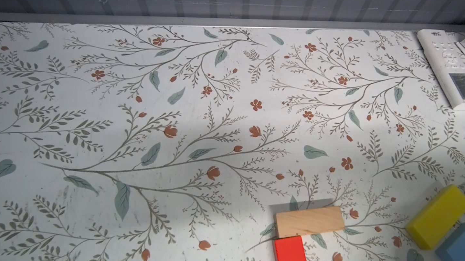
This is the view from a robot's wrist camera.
Q1. When the yellow block @ [438, 216] is pulled away from the plain tan block @ [317, 221], which side of the yellow block @ [438, 216] goes last, right or left?
A1. left

Q2. Reading the scene left to right like a line of text, which comes first, the yellow block @ [438, 216] or the plain tan block @ [317, 221]?
A2. the plain tan block

